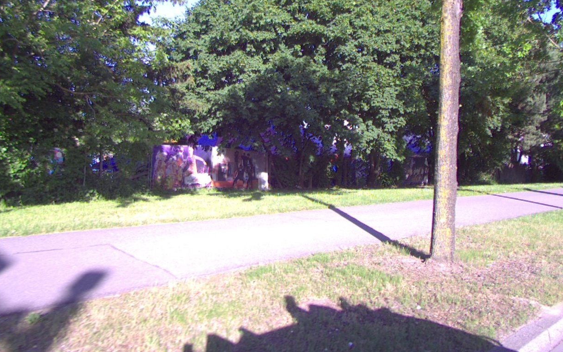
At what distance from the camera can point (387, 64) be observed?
2124 centimetres

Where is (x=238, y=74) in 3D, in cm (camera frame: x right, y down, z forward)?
(-178, -399, 1849)

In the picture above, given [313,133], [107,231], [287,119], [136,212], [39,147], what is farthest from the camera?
[313,133]

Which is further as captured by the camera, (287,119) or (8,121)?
(287,119)

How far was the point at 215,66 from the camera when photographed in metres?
19.3

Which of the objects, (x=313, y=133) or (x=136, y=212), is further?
(x=313, y=133)

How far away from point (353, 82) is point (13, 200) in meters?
13.4

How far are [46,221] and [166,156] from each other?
34.9 feet

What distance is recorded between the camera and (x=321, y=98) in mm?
19041

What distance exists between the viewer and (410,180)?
105 feet

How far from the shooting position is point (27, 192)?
41.5 ft

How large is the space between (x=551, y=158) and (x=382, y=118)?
33214mm

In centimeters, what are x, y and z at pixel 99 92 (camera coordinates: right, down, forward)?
(-521, -230, 1252)

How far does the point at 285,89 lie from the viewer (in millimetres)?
17133

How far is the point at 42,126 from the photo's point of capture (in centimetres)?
1321

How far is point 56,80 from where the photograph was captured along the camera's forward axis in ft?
47.7

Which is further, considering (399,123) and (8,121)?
(399,123)

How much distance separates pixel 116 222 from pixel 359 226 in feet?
14.7

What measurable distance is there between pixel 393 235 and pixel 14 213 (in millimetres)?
7430

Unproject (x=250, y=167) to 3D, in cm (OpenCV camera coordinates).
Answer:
(-149, -40, 2153)

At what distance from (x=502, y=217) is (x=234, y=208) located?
6.26m

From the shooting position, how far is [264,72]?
57.0 ft

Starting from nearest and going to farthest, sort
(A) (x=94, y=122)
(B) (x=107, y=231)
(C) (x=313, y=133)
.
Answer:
(B) (x=107, y=231)
(A) (x=94, y=122)
(C) (x=313, y=133)
